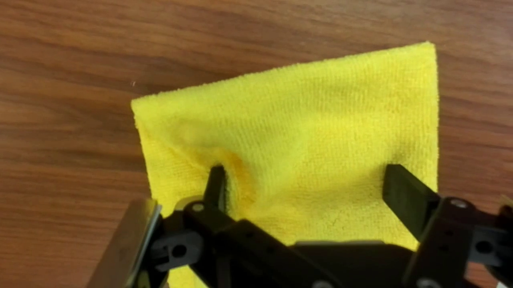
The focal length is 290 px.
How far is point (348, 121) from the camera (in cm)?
15.2
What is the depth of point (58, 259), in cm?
17.3
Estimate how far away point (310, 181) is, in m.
0.158
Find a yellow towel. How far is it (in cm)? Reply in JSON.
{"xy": [303, 125], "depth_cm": 15.1}
